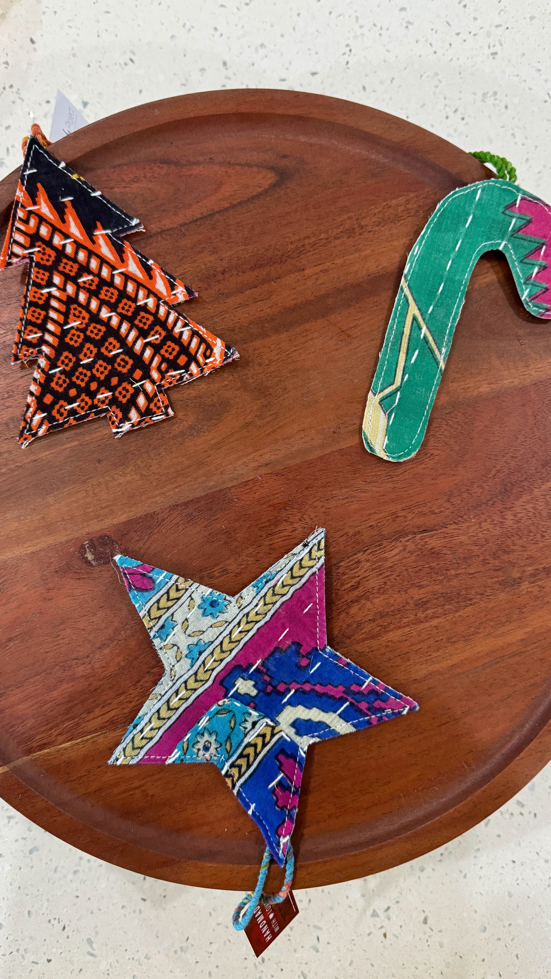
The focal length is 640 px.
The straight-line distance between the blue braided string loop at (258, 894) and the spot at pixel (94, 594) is 129 millimeters.
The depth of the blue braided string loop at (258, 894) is 243 millimeters.
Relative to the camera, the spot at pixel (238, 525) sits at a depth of 255 millimeters.
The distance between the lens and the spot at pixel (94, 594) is 252 millimeters.
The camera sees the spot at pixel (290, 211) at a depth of 258 millimeters.
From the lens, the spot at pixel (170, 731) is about 244 millimeters away.
